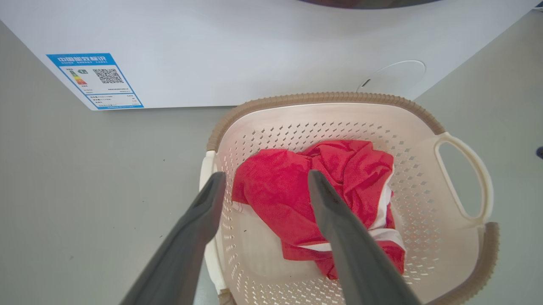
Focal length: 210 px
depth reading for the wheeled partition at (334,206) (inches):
Wheeled partition not visible.
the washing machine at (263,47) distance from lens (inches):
10
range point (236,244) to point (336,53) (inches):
12
